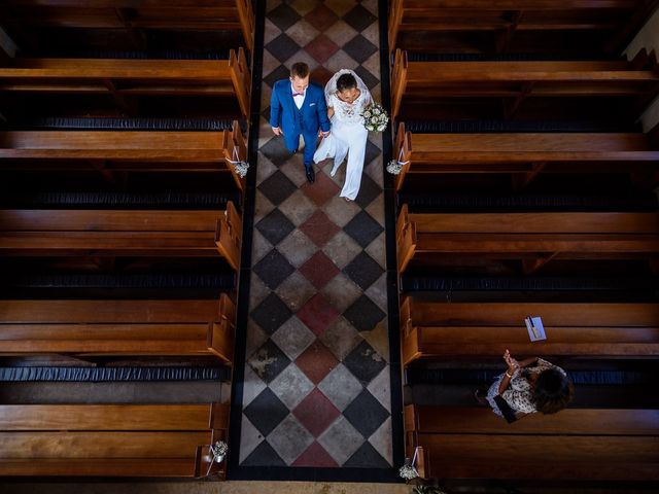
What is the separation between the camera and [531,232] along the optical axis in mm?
3113

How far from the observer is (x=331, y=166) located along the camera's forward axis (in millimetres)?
4188

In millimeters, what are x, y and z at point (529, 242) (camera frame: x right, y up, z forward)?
(1299, 30, 2844)

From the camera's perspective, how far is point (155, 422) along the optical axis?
290 cm

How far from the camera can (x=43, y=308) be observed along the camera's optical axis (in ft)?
10.0

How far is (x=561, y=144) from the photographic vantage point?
10.8ft

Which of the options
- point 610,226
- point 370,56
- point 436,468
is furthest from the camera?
point 370,56

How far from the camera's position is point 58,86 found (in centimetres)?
346

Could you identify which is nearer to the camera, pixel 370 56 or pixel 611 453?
pixel 611 453

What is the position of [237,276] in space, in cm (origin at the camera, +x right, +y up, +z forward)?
(-77, -25, 367)

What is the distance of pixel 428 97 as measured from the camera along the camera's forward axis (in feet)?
12.7

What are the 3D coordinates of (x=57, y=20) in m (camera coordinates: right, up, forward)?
(-2.38, 1.98, 3.83)

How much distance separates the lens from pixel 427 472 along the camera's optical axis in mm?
2605

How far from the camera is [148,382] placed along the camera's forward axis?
3396 millimetres

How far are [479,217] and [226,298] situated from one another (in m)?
1.93

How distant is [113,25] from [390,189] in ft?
9.50

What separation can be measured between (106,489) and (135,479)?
0.81ft

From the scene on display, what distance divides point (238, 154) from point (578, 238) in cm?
259

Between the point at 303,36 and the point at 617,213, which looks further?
the point at 303,36

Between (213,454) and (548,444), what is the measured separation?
7.10 ft

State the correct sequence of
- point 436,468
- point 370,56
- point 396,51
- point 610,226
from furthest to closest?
1. point 370,56
2. point 396,51
3. point 610,226
4. point 436,468

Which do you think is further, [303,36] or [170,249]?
[303,36]

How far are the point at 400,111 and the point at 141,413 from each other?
10.5ft
